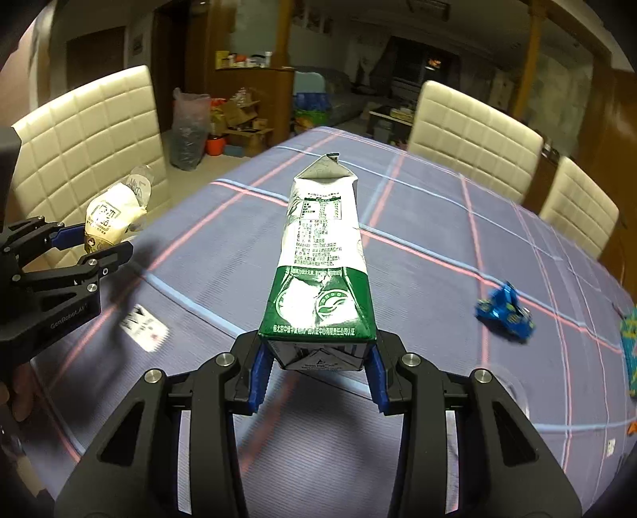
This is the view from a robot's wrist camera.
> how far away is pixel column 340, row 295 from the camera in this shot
approx. 84mm
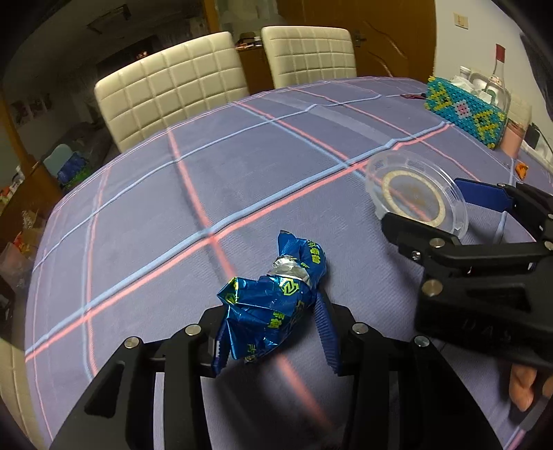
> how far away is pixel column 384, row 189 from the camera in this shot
approx. 132mm
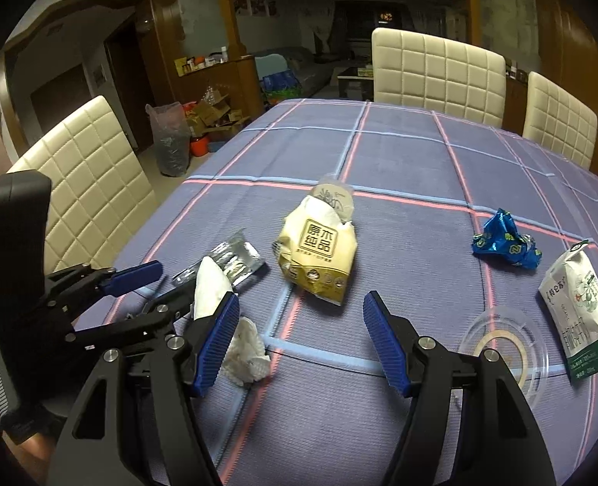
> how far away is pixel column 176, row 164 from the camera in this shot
approx. 1915mm
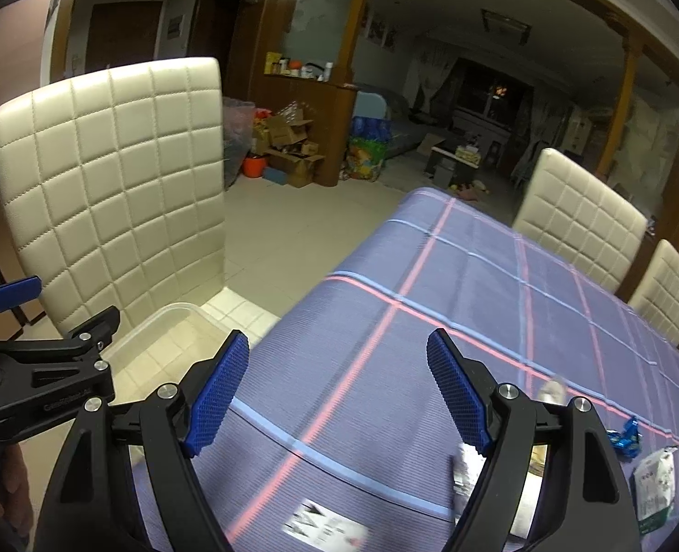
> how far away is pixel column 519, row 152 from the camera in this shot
approx. 4262mm
